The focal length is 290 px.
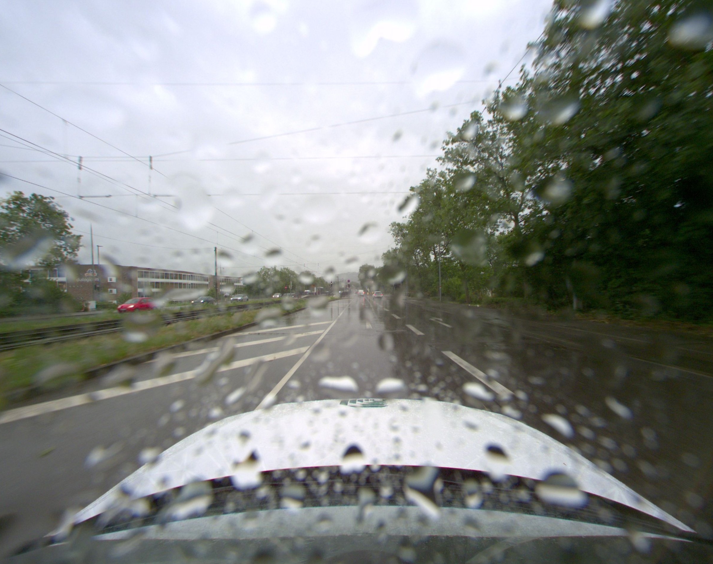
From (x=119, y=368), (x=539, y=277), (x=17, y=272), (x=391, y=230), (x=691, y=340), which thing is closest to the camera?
(x=119, y=368)

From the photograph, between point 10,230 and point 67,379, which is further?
point 10,230

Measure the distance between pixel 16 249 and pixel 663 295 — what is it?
1622 inches

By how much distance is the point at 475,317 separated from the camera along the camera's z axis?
14439mm

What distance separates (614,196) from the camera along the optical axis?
24.9 ft

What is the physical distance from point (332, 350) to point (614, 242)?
10.6 m

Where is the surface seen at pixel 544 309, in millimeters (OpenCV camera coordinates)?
(9780, 1422, 14837)

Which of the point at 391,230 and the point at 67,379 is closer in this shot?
the point at 67,379

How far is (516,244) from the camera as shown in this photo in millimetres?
14823

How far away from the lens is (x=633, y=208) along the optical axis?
366 inches

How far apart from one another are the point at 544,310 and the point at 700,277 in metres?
6.83

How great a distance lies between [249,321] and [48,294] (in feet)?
99.0

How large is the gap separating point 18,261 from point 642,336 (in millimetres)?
42797

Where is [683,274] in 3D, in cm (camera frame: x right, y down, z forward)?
(1005, -23, 875)

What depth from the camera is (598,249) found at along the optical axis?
11.1 meters

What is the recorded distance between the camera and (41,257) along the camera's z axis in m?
25.6

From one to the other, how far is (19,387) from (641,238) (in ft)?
49.7

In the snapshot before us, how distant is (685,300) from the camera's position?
861cm

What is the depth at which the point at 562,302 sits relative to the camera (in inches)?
667

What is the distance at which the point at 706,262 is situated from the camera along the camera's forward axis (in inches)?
326

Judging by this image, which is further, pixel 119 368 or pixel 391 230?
pixel 391 230

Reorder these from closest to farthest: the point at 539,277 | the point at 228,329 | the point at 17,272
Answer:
1. the point at 228,329
2. the point at 539,277
3. the point at 17,272

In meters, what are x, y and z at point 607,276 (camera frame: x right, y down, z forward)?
(9.81, -0.22, 11.16)
